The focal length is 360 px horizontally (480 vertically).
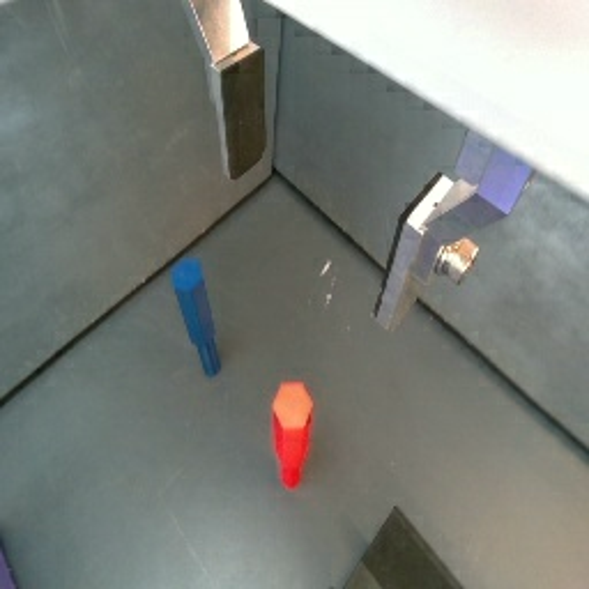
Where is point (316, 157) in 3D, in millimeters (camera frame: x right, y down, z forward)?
(33, -120, 414)

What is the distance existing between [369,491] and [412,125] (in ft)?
0.826

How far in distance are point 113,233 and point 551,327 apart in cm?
39.8

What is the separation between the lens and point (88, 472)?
0.286 m

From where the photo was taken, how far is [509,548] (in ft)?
0.858

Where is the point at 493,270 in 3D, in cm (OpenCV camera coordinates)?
(18.4, -1.8, 32.0)

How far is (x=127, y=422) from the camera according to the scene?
304 millimetres

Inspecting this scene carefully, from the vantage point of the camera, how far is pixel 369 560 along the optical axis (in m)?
0.249

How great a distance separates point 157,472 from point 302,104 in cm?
32.6

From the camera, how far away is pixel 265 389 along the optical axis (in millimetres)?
319

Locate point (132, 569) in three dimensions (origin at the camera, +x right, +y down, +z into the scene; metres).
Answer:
(-0.111, 0.146, 0.255)

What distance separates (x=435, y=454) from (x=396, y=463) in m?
0.034

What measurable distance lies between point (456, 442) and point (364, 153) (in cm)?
22.8

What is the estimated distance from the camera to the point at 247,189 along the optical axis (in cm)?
42.3

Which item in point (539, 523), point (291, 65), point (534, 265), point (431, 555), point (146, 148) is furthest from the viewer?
point (291, 65)

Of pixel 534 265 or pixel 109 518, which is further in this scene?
pixel 534 265

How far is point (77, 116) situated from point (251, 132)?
0.281 metres

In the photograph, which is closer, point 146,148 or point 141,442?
point 141,442

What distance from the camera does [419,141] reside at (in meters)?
0.342

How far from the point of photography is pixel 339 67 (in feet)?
1.252

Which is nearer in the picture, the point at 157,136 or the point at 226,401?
the point at 226,401

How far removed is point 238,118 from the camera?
12.1 centimetres

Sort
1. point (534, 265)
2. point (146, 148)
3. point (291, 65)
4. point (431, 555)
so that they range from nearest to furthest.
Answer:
point (431, 555), point (534, 265), point (146, 148), point (291, 65)
